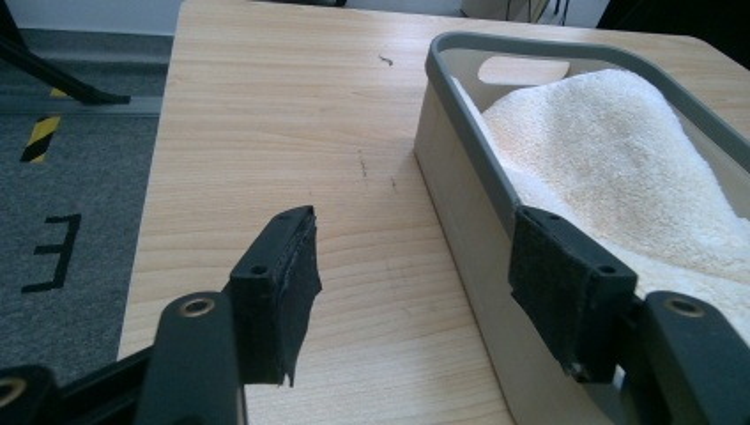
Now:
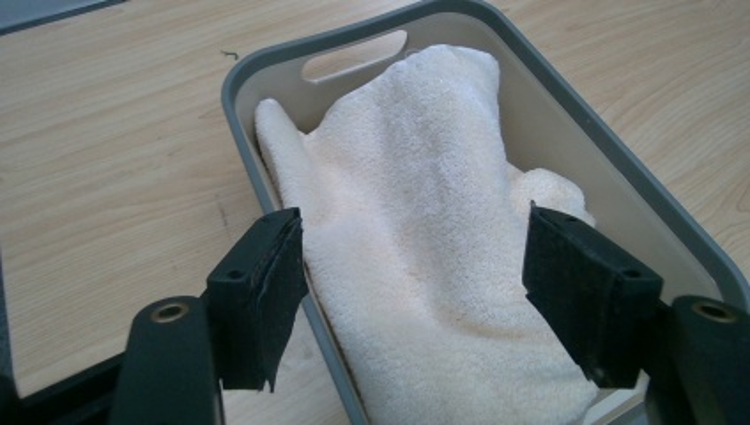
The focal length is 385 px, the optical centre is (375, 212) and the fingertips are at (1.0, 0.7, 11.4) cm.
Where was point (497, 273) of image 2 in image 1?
[710, 224]
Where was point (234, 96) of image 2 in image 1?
[438, 54]
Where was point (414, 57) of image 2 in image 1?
[591, 74]
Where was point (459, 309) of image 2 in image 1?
[665, 251]
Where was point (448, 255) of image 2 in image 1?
[648, 207]
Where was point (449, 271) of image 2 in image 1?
[649, 221]
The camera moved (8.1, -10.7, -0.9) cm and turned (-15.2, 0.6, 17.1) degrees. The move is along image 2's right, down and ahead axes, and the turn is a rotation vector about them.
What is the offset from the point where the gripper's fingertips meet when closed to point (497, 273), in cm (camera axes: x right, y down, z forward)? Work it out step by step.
In image 1: (710, 224)
Lens distortion: small
With the camera's turn undone = (710, 224) rotated by (15.2, -0.6, -17.1) degrees = (696, 16)
Disparity in y = 16 - 273 = -257 px
Pixels from centre = 16 - 212 = -196 px
Depth = (focal length * move down - pixels from centre * move ahead) / disparity = (385 * (-10.7) - (-196) * (-0.9)) / (-257) = (-4119.5 - 176.4) / (-257) = -4295.9 / (-257) = 16.7 cm
Right of the camera = (x - centre x) * depth / focal length = (497 - 375) * 16.7 / 385 = 5.3 cm
Down from the camera = (y - centre y) * depth / focal length = (273 - 212) * 16.7 / 385 = 2.6 cm
Offset = (right, down, depth) - fingertips = (5.3, 2.6, 16.7) - (1.0, 0.7, 11.4) = (4.3, 1.9, 5.3) cm
Between the fingers? no
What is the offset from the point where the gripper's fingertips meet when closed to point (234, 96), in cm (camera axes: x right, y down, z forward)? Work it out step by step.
In image 1: (438, 54)
Lens distortion: small
With the camera's turn undone = (438, 54) rotated by (15.2, -0.6, -17.1) degrees = (370, -96)
Disparity in y = -96 - 96 = -192 px
Pixels from centre = -96 - 212 = -308 px
Depth = (focal length * move down - pixels from centre * move ahead) / disparity = (385 * (-10.7) - (-308) * (-0.9)) / (-192) = (-4119.5 - 277.2) / (-192) = -4396.7 / (-192) = 22.9 cm
Right of the camera = (x - centre x) * depth / focal length = (234 - 375) * 22.9 / 385 = -8.4 cm
Down from the camera = (y - centre y) * depth / focal length = (96 - 212) * 22.9 / 385 = -6.9 cm
Offset = (right, down, depth) - fingertips = (-8.4, -6.9, 22.9) - (1.0, 0.7, 11.4) = (-9.4, -7.6, 11.5) cm
Between the fingers? no
